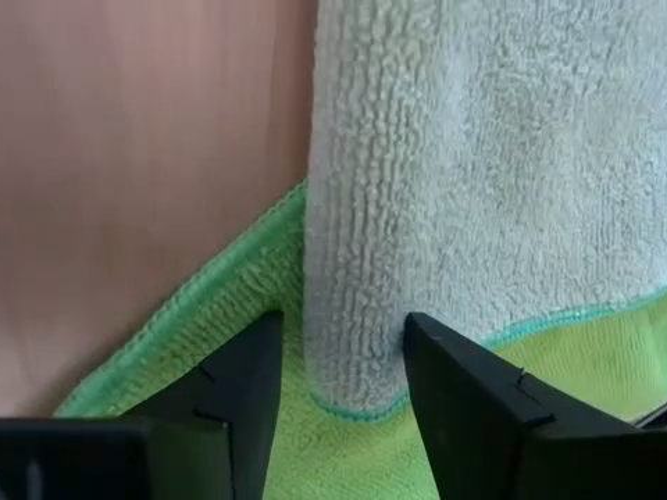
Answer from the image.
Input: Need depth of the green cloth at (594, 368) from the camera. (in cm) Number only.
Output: 20.0
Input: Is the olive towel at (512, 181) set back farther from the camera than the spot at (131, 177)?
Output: Yes.
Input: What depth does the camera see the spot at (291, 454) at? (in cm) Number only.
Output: 12.7
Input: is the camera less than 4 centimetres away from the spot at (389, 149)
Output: No.
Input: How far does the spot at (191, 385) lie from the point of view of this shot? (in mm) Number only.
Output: 66
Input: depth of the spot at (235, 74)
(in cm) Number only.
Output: 8.0
